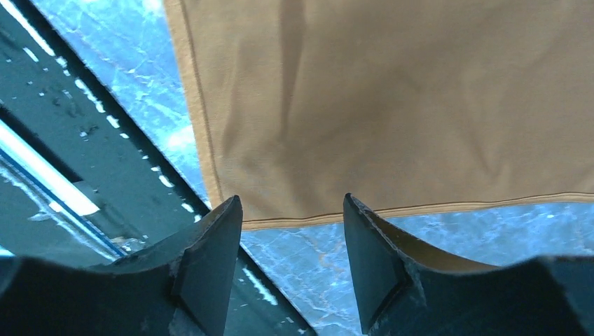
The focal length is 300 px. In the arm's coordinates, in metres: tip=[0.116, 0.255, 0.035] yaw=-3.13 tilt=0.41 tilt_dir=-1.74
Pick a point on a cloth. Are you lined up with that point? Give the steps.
Cloth: pixel (409, 103)
Spot straight below the gripper: (288, 174)
Error right in the image ≈ 0.063 m
Error up in the image ≈ 0.041 m
Image right, in the arm's axes = (cos(yaw), sin(yaw)) = (cos(-3.13), sin(-3.13)) = (-1.000, -0.012)
Image up, in the arm's axes = (-sin(yaw), cos(yaw)) = (0.012, -1.000)
Move = error right × image right + error up × image up = 0.063 × (-1.000, -0.012) + 0.041 × (0.012, -1.000) = (-0.063, -0.042) m
New position = tip + move = (0.116, 0.255) + (-0.063, -0.042) = (0.053, 0.213) m
Distance to move = √((-0.063)² + (-0.042)²) = 0.076 m
Lined up (within 0.02 m)? 0.076 ≥ 0.02, so no
